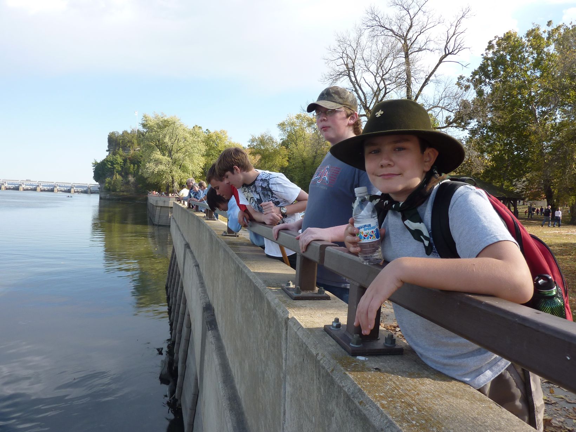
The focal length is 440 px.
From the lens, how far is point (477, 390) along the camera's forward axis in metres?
1.57

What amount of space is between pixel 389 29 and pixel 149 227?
3155 centimetres

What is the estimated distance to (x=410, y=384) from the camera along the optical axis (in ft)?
4.87

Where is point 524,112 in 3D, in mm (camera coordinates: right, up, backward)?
(19250, 8430, -36188)

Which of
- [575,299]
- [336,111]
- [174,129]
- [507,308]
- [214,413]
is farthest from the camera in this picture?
[174,129]

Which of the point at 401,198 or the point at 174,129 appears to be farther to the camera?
the point at 174,129

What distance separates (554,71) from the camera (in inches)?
1206

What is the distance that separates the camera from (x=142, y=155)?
77.2 meters

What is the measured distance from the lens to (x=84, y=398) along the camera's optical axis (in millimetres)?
9820

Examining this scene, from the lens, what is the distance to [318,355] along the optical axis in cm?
174

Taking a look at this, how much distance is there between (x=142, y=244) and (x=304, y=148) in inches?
1242

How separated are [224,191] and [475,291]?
415 centimetres

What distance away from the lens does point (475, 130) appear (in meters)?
34.5

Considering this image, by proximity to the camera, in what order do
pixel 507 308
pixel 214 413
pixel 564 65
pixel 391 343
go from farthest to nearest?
pixel 564 65, pixel 214 413, pixel 391 343, pixel 507 308

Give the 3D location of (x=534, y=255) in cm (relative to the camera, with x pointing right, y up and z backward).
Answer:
(78, -13, -141)

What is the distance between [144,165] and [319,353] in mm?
79634

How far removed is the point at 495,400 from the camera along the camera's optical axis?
1.66 metres

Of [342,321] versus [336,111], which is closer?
[342,321]

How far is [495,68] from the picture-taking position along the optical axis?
127 feet

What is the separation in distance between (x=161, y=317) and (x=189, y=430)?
9818mm

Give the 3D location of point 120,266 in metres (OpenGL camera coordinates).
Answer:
(-9.26, -2.80, -24.52)

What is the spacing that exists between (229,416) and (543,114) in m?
39.3

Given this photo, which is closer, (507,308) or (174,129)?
(507,308)
